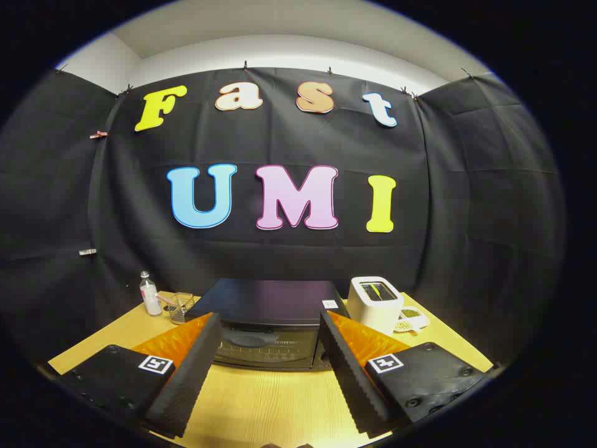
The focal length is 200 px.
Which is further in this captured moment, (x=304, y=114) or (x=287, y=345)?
(x=304, y=114)

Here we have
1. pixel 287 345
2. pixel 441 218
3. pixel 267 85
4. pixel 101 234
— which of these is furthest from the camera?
pixel 441 218

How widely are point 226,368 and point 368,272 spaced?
0.794 metres

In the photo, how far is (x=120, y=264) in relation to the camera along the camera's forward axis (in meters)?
0.680

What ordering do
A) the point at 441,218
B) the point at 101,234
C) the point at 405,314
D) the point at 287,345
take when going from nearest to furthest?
the point at 287,345 < the point at 405,314 < the point at 101,234 < the point at 441,218

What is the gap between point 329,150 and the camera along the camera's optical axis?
893mm

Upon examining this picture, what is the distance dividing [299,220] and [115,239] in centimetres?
89.8

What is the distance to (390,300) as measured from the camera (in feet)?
1.523

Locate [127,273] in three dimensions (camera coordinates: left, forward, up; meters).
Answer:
(0.816, 0.695, -0.270)

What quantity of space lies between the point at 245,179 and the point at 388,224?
0.720m

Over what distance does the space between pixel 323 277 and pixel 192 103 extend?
117.9 cm

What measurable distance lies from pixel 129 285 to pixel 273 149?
1.038 metres

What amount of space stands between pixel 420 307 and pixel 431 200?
26.71 inches

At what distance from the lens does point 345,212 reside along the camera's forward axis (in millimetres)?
909

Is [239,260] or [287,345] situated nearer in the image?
[287,345]

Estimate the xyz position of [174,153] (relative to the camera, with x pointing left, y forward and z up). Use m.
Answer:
(0.550, 0.752, 0.382)

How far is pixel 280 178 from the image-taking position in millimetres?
854

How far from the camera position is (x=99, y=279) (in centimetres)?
60.5

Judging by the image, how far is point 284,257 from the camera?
87.1cm

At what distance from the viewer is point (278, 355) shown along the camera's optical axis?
326mm

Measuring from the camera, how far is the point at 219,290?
1.414ft

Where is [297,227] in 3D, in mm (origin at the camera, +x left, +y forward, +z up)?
(3, 876, -17)
